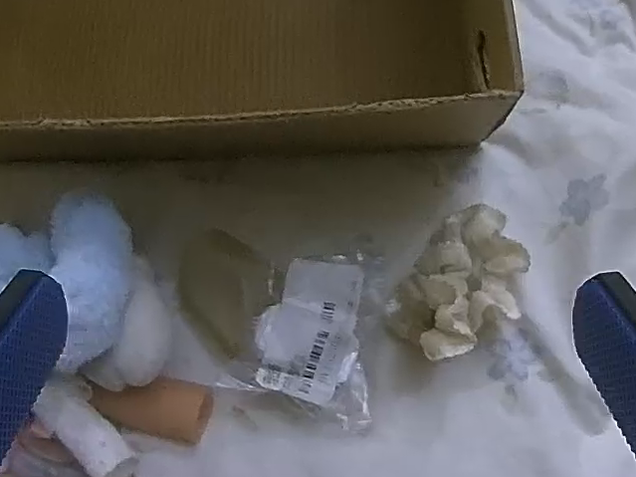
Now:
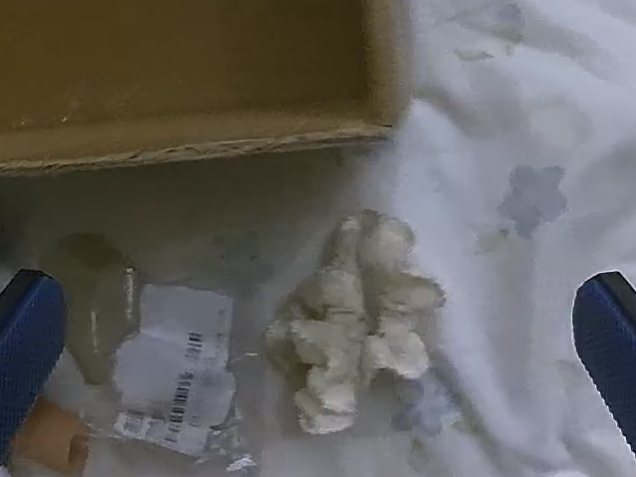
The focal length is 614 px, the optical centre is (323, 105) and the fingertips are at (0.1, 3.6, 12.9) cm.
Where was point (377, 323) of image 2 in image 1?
[479, 283]
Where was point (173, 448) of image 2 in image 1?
[305, 399]
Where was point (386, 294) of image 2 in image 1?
[487, 261]
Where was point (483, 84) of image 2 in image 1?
[541, 129]
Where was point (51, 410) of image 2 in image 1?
[172, 384]
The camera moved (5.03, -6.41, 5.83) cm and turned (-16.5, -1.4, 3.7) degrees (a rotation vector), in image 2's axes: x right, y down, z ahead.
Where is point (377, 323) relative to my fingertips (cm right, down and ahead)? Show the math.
Match in image 1: (479, 283)
Lens distortion: small
Without the rotation = (479, 283) rotated by (16.5, 1.4, -3.7) degrees = (494, 92)
Disparity in y = 92 - 323 = -231 px
Pixels from centre = 92 - 105 = -13 px
Depth = (focal length × move down - pixels from centre × move ahead) / disparity = (614 × (-6.41) - (-13) × 5.83) / (-231) = (-3935.74 - (-75.79)) / (-231) = -3859.95 / (-231) = 16.7 cm
Right of the camera ≈ 1.5 cm
Down from the camera ≈ 6.2 cm
From the fingertips = (right, down, depth) - fingertips = (1.5, 6.2, 16.7) - (0.1, 3.6, 12.9) = (1.4, 2.6, 3.8) cm
Between the fingers? no
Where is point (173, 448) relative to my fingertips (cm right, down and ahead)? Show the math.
Match in image 1: (305, 399)
Lens distortion: too large to triangulate
Depth ≈ 16.7 cm
Right of the camera ≈ -4.7 cm
Down from the camera ≈ 10.8 cm
From the fingertips = (right, down, depth) - fingertips = (-4.7, 10.8, 16.7) - (0.1, 3.6, 12.9) = (-4.8, 7.2, 3.8) cm
Between the fingers? no
